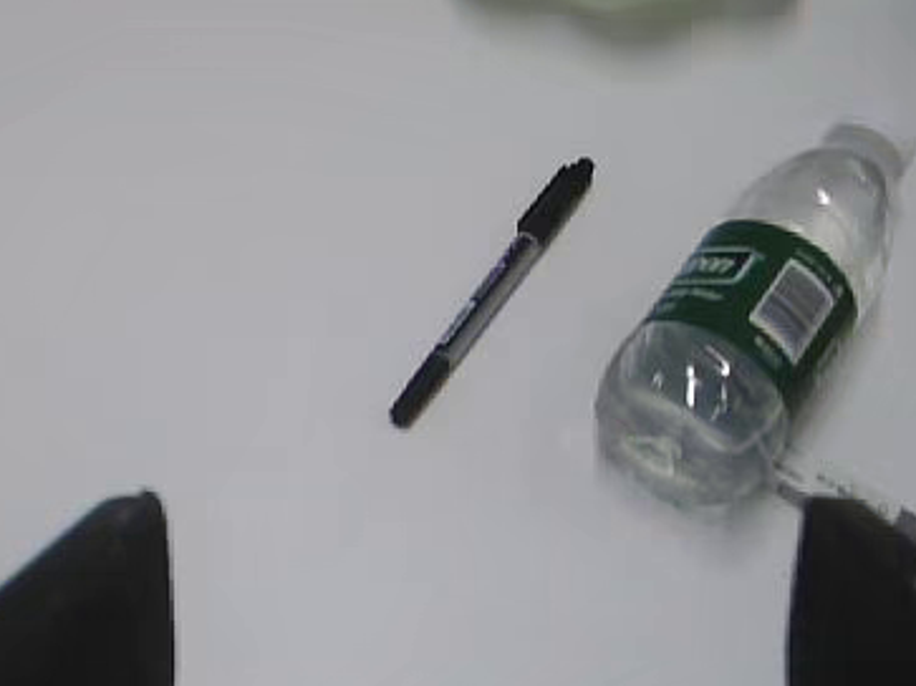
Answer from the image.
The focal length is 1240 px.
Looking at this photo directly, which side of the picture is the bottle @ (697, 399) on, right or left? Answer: right
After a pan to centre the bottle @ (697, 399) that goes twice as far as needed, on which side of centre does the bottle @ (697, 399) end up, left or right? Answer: left
